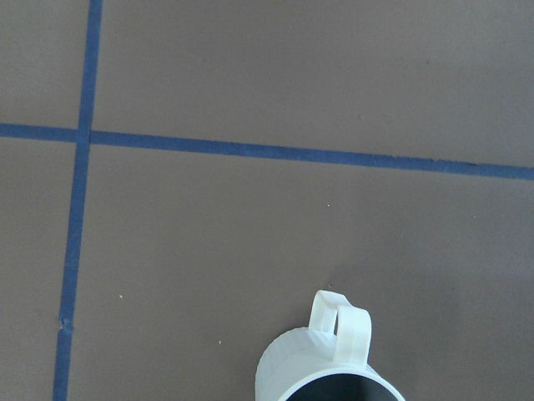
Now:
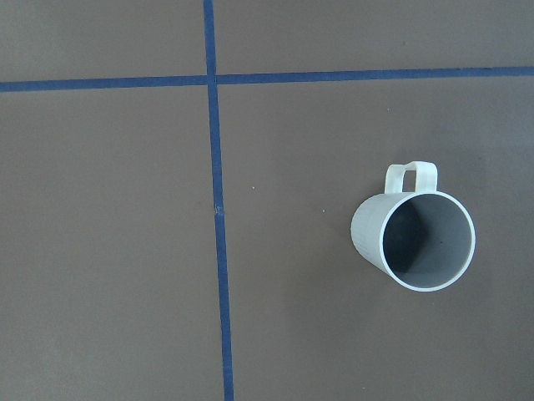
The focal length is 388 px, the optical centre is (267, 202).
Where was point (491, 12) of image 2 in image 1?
[483, 91]
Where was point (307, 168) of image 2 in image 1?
[203, 276]
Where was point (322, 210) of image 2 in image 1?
[217, 341]
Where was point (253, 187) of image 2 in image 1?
[120, 295]
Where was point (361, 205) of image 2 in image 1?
[273, 342]
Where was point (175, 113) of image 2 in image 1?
[24, 177]
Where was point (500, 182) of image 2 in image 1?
[479, 326]
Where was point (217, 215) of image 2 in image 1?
[62, 332]
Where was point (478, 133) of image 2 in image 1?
[453, 252]
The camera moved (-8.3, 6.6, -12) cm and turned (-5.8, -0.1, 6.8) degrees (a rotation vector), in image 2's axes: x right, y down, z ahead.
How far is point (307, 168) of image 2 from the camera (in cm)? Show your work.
In image 1: (203, 276)
Lens distortion: small
With the camera's turn undone = (203, 276) rotated by (5.8, 0.1, -6.8) degrees = (211, 243)
Shift in x = 211 - 307 = -96 px
Pixels from centre = 211 - 267 = -56 px
Depth = (focal length * move right - pixels from centre * move ahead) / shift = (388 * (-8.3) - (-56) * (-12)) / (-96) = (-3220.4 - 672) / (-96) = -3892.4 / (-96) = 40.5 cm
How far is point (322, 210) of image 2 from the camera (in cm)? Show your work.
In image 1: (217, 341)
Lens distortion: small
With the camera's turn undone = (217, 341) rotated by (5.8, 0.1, -6.8) degrees = (233, 303)
Shift in y = 303 - 210 = 93 px
Pixels from centre = 303 - 202 = 101 px
Depth = (focal length * move down - pixels from centre * move ahead) / shift = (388 * 6.6 - 101 * (-12)) / 93 = (2560.8 - (-1212)) / 93 = 3772.8 / 93 = 40.6 cm
